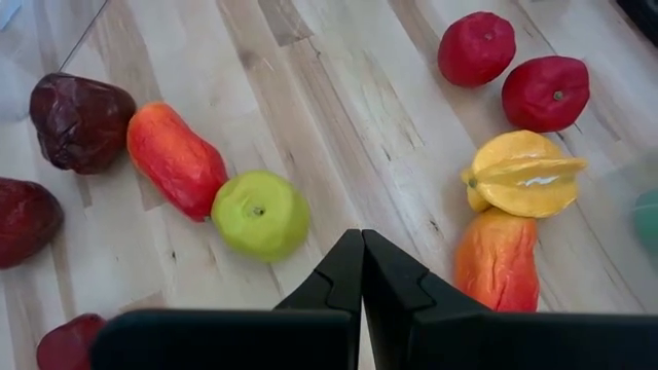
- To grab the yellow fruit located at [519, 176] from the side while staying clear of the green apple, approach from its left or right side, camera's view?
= right
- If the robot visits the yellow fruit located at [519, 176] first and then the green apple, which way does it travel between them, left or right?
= left
